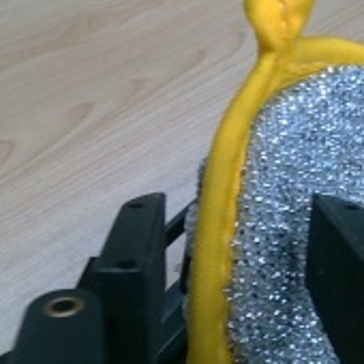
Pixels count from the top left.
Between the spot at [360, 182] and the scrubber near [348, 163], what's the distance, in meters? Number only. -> 0.008
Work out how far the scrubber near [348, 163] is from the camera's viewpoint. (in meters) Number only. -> 0.105
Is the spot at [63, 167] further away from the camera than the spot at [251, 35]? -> No
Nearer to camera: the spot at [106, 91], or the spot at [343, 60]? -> spot at [343, 60]
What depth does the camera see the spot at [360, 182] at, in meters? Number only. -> 0.109
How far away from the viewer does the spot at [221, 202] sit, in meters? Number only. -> 0.103
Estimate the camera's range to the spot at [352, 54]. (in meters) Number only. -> 0.114
